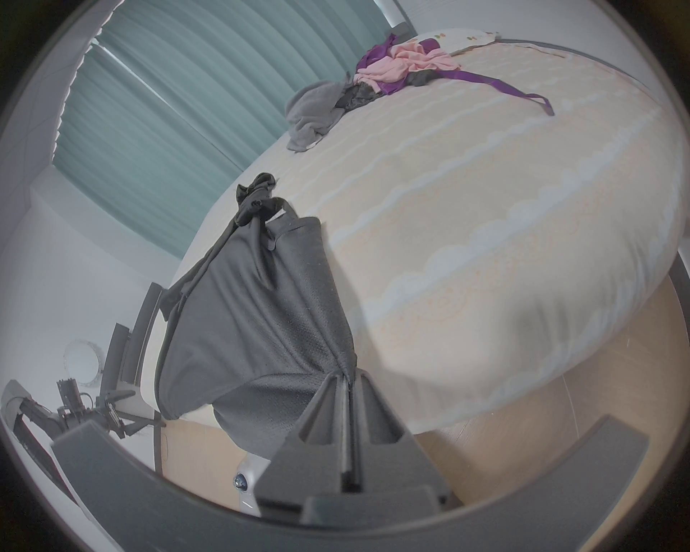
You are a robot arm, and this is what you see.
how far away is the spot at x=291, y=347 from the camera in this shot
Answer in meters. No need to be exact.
Approximately 0.11 metres.

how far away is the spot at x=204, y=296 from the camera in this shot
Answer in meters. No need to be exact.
Approximately 0.28 metres.

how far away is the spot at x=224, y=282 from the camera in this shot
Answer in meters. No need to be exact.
Approximately 0.24 metres.

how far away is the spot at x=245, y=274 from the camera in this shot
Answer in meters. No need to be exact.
Approximately 0.20 metres.

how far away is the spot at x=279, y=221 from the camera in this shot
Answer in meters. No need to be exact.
Approximately 0.21 metres.

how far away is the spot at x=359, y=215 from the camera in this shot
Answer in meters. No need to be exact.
Approximately 0.16 metres.

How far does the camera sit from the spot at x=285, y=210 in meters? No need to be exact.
Approximately 0.23 metres.

